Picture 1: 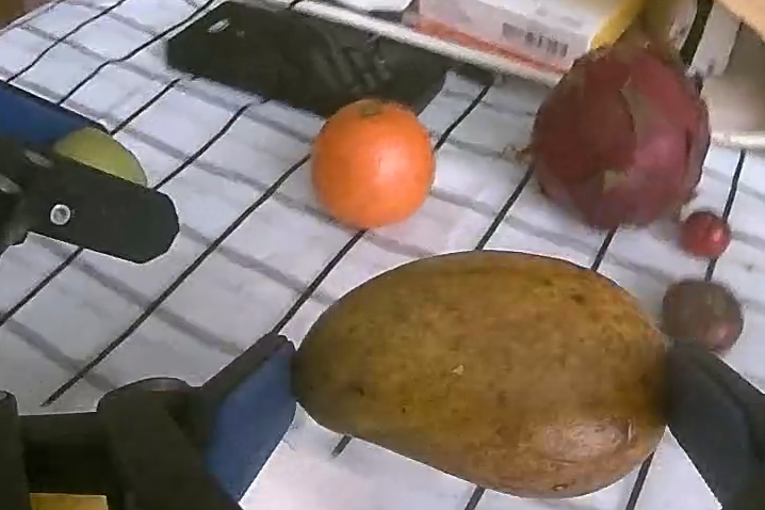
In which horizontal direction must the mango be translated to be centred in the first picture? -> left
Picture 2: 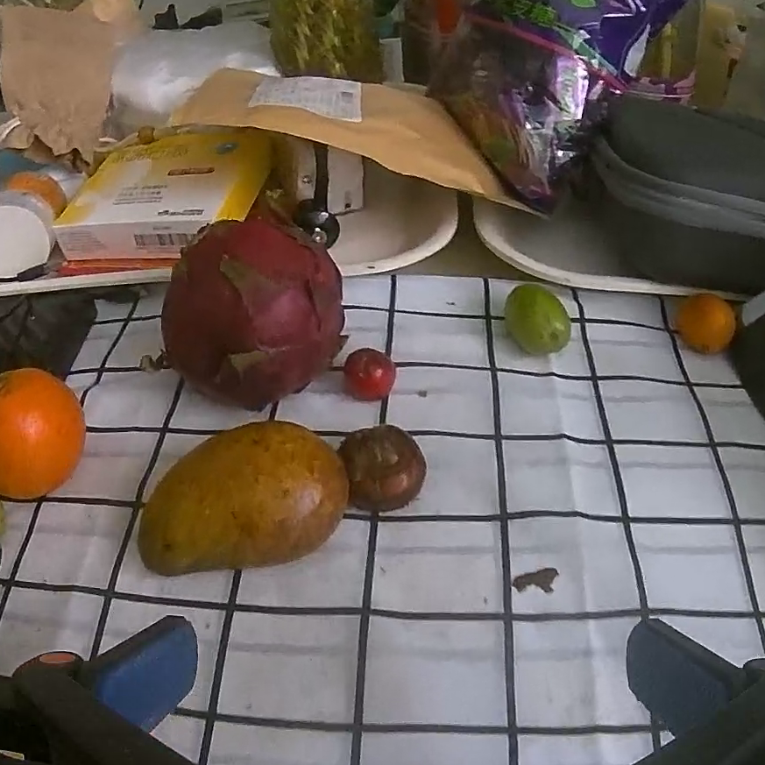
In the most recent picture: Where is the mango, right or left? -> left
